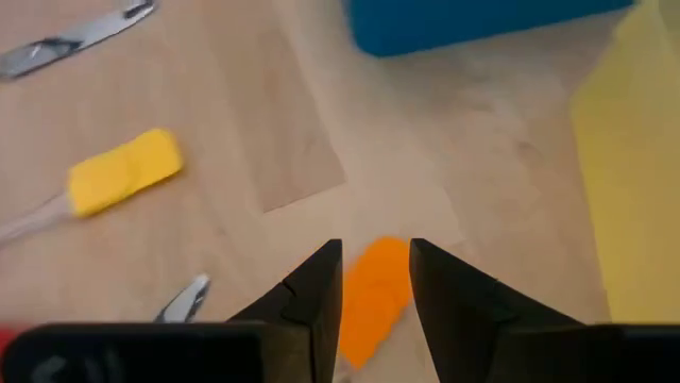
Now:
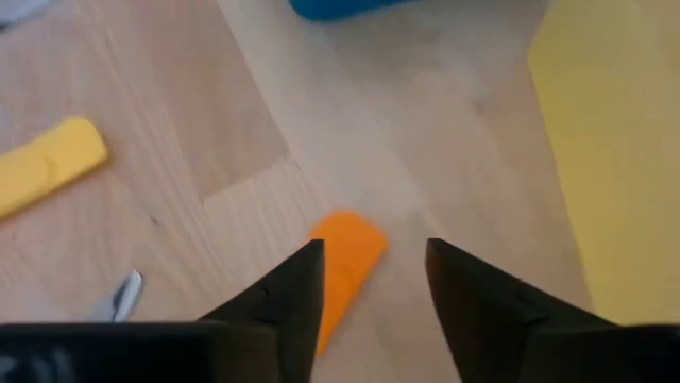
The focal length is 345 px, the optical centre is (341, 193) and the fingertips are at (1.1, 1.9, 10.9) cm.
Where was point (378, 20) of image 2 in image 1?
[432, 58]
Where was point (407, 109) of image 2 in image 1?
[454, 144]
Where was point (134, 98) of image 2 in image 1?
[206, 115]
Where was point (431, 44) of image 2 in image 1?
[480, 84]
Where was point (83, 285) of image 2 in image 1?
[158, 283]
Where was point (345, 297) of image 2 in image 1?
[392, 316]
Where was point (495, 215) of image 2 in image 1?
[530, 252]
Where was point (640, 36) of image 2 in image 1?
out of view
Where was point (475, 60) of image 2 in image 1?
[521, 102]
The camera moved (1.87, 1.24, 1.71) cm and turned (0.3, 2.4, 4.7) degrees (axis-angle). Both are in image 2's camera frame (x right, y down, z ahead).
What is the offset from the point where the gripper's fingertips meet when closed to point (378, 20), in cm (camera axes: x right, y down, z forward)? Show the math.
Same point in image 1: (432, 58)
Lens distortion: small
Corrected for the turn = (432, 58) rotated by (-0.3, -2.4, -4.7) degrees = (405, 55)
Parallax in y = 55 - 20 = 35 px
Pixels from centre = 55 - 193 = -138 px
Depth = (focal length * move down - pixels from centre * move ahead) / parallax = (345 * 1.24 - (-138) * 1.71) / 35 = (427.8 - (-235.98)) / 35 = 663.78 / 35 = 19.0 cm
Right of the camera = (x - centre x) * depth / focal length = (378 - 341) * 19.0 / 345 = 2.0 cm
Down from the camera = (y - centre y) * depth / focal length = (20 - 193) * 19.0 / 345 = -9.5 cm
From the fingertips = (right, down, depth) - fingertips = (2.0, -9.5, 19.0) - (1.1, 1.9, 10.9) = (0.9, -11.4, 8.1) cm
Would the fingertips close on that exact spot? no
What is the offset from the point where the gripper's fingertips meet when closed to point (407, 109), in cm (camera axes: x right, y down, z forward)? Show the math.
Same point in image 1: (454, 144)
Lens distortion: small
Corrected for the turn = (454, 144) rotated by (-0.3, -2.4, -4.7) degrees = (434, 138)
Parallax in y = 138 - 109 = 29 px
Pixels from centre = 138 - 193 = -55 px
Depth = (focal length * move down - pixels from centre * move ahead) / parallax = (345 * 1.24 - (-55) * 1.71) / 29 = (427.8 - (-94.05)) / 29 = 521.85 / 29 = 18.0 cm
Right of the camera = (x - centre x) * depth / focal length = (407 - 341) * 18.0 / 345 = 3.4 cm
Down from the camera = (y - centre y) * depth / focal length = (109 - 193) * 18.0 / 345 = -4.4 cm
From the fingertips = (right, down, depth) - fingertips = (3.4, -4.4, 18.0) - (1.1, 1.9, 10.9) = (2.3, -6.3, 7.1) cm
Would the fingertips close on that exact spot? no
